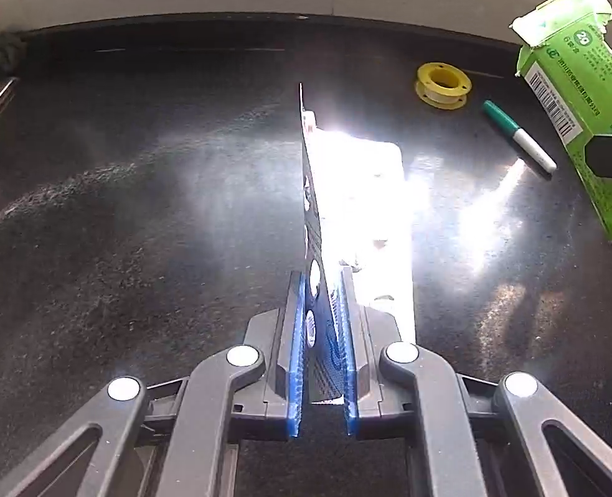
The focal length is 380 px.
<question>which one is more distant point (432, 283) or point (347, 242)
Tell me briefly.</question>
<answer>Point (432, 283).</answer>
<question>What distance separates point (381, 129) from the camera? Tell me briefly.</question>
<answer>It's about 33.2 cm away.</answer>
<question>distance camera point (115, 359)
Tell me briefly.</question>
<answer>Its depth is about 23.2 cm.</answer>
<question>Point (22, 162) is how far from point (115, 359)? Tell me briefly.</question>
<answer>Just about 25.0 cm.</answer>
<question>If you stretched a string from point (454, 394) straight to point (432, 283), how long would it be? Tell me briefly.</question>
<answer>roughly 19.8 cm</answer>
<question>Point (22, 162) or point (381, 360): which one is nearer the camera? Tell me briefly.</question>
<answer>point (381, 360)</answer>
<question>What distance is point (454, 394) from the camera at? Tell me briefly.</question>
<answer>7.0 cm or so.</answer>
